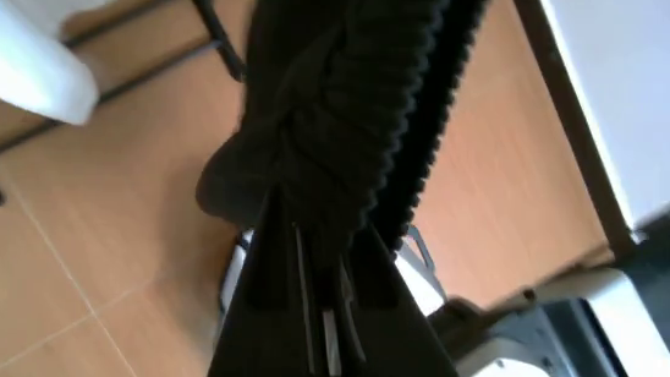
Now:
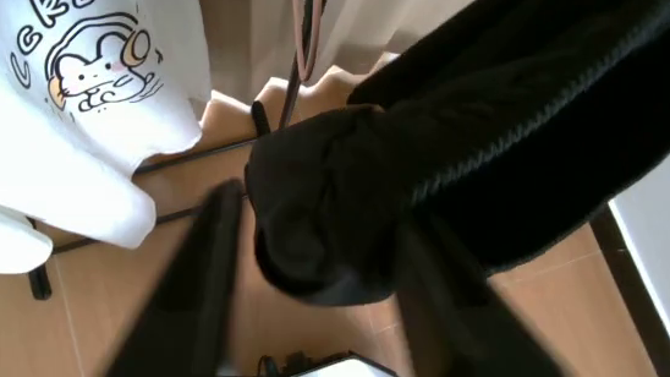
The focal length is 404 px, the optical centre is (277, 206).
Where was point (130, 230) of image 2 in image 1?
[69, 101]
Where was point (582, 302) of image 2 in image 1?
[521, 112]
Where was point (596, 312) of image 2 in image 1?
[532, 119]
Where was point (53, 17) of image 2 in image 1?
out of view
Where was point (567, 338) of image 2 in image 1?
[509, 147]
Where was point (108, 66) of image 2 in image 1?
out of view
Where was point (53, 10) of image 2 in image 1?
out of view
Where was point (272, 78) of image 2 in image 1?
out of view
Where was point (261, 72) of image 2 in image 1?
out of view
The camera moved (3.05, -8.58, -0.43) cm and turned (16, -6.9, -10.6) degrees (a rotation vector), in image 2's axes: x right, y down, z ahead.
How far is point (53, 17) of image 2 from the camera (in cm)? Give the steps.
Same point in image 1: out of view, so can't triangulate
Estimated depth ≈ 40.5 cm
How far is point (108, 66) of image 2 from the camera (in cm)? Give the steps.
Same point in image 1: out of view, so can't triangulate
Estimated depth ≈ 52.6 cm
